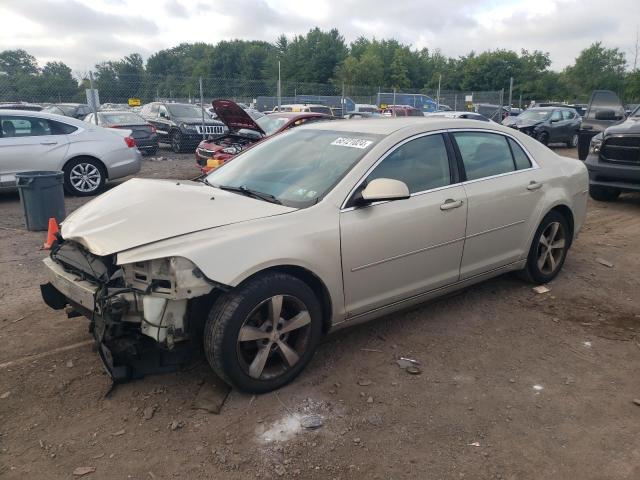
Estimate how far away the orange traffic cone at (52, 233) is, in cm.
402.0
